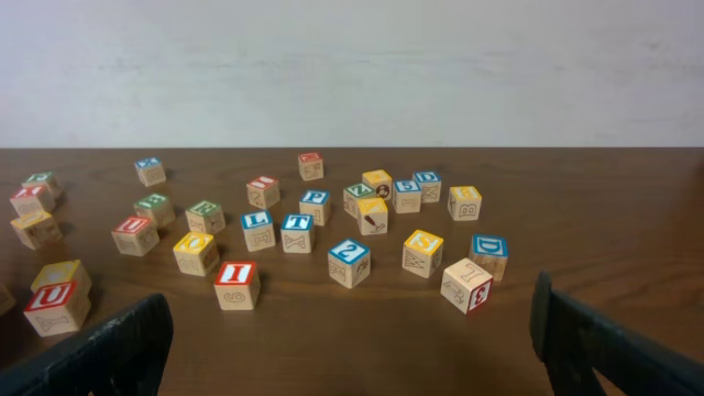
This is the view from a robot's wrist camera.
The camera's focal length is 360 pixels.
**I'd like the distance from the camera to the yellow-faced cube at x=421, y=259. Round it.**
Around 0.34 m.

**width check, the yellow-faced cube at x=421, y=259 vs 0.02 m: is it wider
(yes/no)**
Yes.

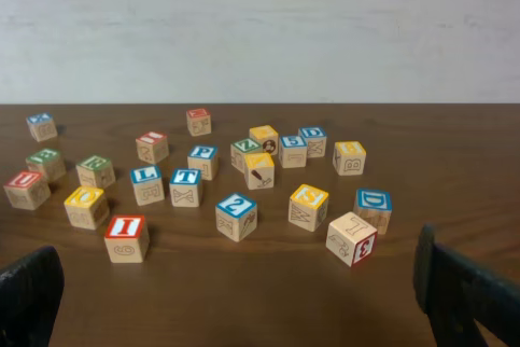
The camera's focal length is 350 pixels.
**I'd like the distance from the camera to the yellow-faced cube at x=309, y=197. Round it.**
Around 0.34 m.

